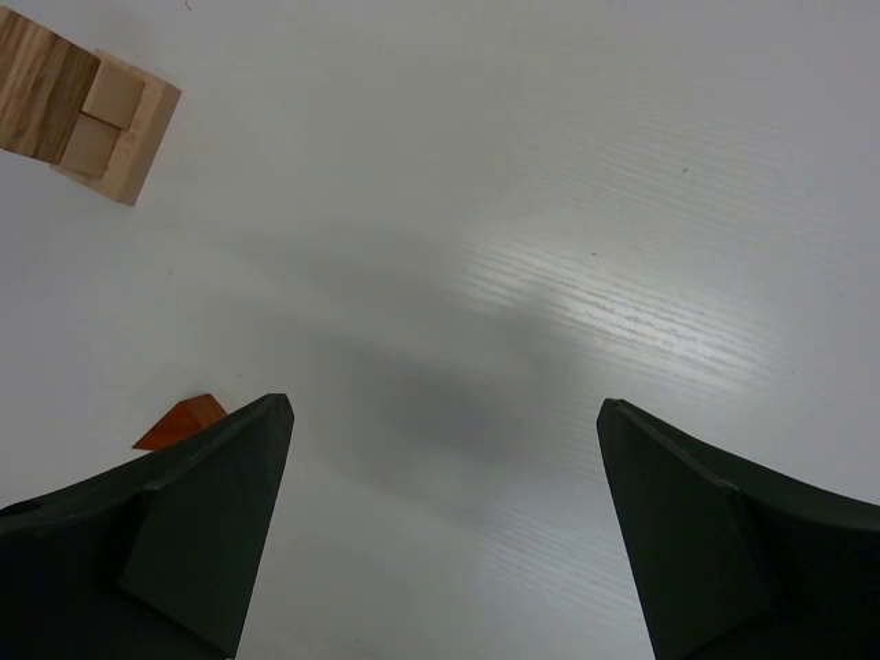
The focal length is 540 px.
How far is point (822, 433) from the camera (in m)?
0.273
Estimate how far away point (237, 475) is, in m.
0.113
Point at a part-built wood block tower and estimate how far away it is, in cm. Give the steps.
Pixel: (84, 113)
Edges: (42, 160), (91, 54)
Span in pixels = √((91 - 42)² + (160 - 54)²) = 117 px
Physical span ≈ 5.9 cm
Depth = focal length · physical span / span in pixels = 540 · 5.9 / 117 = 27.2 cm
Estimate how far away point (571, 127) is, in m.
0.283
